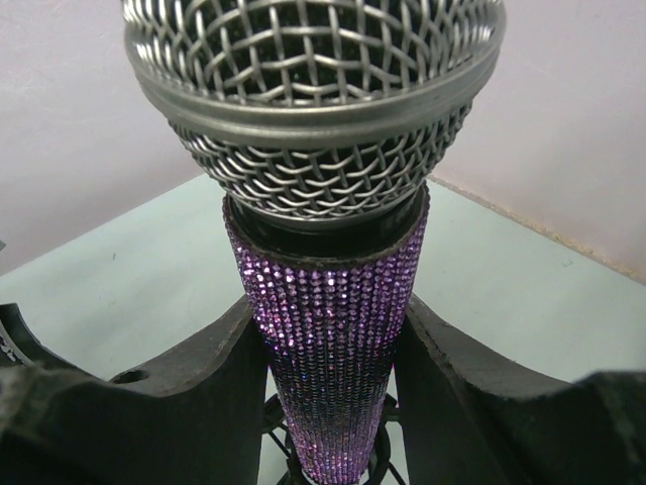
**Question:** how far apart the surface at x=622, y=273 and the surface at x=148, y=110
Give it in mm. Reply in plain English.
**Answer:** I'd say 718 mm.

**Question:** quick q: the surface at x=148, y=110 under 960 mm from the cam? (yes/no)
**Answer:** yes

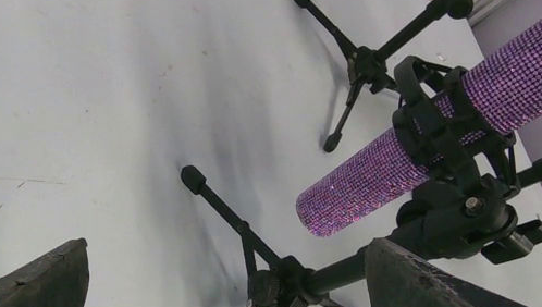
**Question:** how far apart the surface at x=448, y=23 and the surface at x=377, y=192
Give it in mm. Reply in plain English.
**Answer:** I'd say 629 mm.

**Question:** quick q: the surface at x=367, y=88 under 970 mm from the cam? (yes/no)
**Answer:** yes

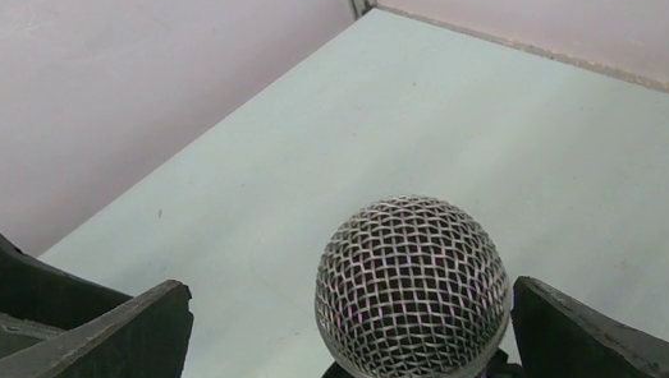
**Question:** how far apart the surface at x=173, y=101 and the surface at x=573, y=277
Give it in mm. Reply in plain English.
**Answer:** I'd say 569 mm.

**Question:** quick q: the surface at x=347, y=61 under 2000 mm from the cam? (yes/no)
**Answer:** yes

